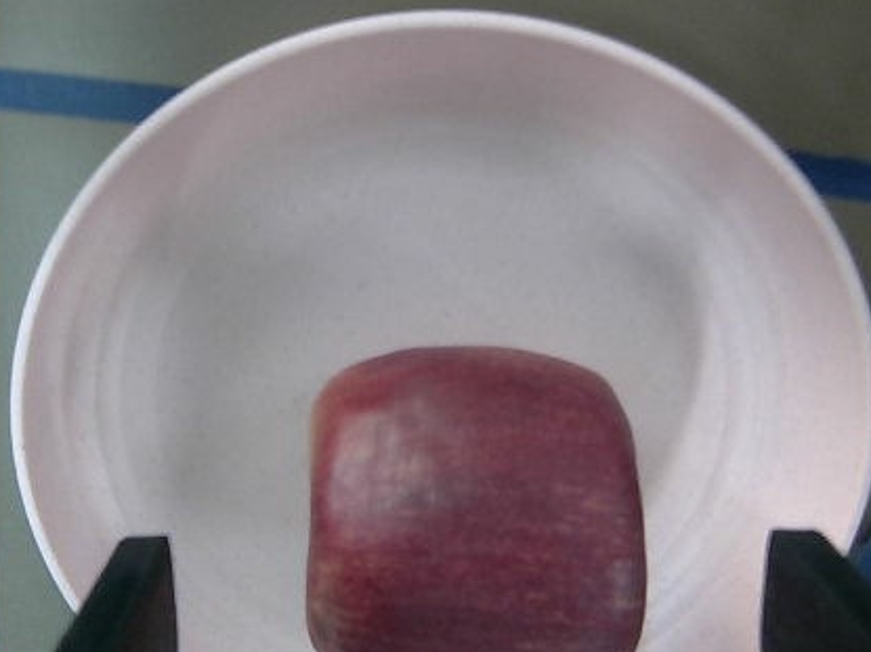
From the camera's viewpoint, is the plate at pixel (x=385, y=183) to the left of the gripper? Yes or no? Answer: yes
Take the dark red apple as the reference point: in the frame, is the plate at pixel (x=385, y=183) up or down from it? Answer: up
